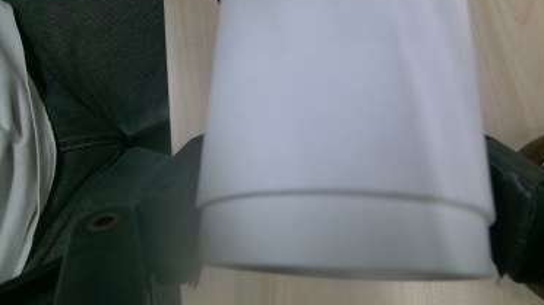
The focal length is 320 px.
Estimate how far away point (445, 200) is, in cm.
6.1
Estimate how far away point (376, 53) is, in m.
0.063
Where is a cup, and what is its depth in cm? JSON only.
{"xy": [344, 101], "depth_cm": 6.2}
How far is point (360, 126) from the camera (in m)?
0.061
